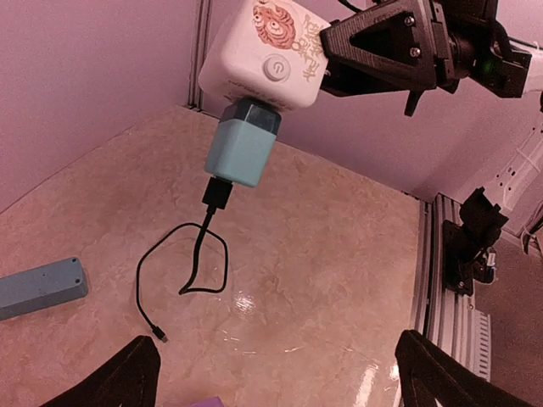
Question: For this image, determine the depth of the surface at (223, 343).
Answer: About 34.1 centimeters from the camera.

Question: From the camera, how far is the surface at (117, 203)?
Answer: That's 47.8 centimeters.

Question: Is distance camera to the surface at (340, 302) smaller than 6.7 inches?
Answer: no

